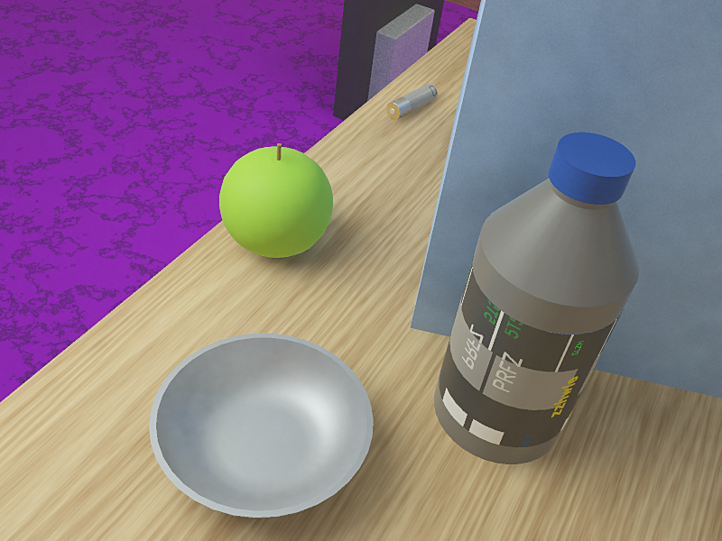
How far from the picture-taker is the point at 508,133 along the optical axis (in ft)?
1.102

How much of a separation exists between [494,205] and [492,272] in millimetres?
66

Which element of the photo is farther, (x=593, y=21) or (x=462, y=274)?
(x=462, y=274)

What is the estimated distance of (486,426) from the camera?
0.354 m

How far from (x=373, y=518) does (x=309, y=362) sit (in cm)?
8.4

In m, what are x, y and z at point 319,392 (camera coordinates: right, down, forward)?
(-0.021, 0.062, 0.376)

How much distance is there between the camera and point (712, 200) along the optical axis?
1.107ft

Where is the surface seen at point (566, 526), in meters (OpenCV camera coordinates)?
(0.096, 0.120, 0.348)

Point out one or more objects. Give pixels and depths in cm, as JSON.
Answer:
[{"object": "bottle", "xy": [539, 305], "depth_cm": 29.7}]

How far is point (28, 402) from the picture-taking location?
365 millimetres

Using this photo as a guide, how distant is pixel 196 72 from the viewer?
91.82 inches

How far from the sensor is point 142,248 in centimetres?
171.9

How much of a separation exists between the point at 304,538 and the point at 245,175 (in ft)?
0.662

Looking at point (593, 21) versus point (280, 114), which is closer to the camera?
point (593, 21)

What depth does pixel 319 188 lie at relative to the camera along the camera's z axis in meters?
0.432

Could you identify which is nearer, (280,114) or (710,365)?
(710,365)

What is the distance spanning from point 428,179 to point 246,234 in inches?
6.56

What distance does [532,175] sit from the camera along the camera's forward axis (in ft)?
1.140
